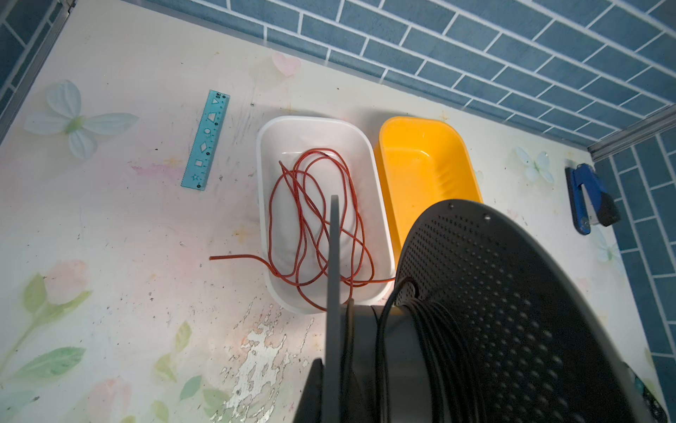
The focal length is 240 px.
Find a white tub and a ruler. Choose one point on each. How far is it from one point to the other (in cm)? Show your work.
White tub: at (292, 134), depth ≈ 35.0 cm
Ruler: at (198, 166), depth ≈ 34.0 cm
Gap across the image ≈ 14.1 cm
Depth gap = 35.0 − 34.0 = 1.0 cm
Distance = √(gap across the image² + depth gap²) = √(14.1² + 1.0²) = 14.1 cm
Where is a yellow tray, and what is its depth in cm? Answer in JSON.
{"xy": [426, 172], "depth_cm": 44.7}
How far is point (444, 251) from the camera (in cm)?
12.7
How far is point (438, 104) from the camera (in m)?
0.513
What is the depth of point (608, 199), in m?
0.491
